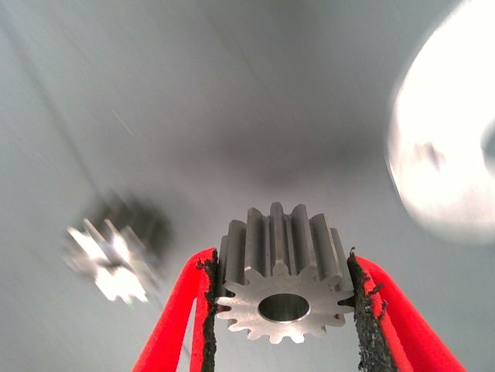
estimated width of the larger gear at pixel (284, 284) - 38mm
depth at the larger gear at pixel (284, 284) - 82mm
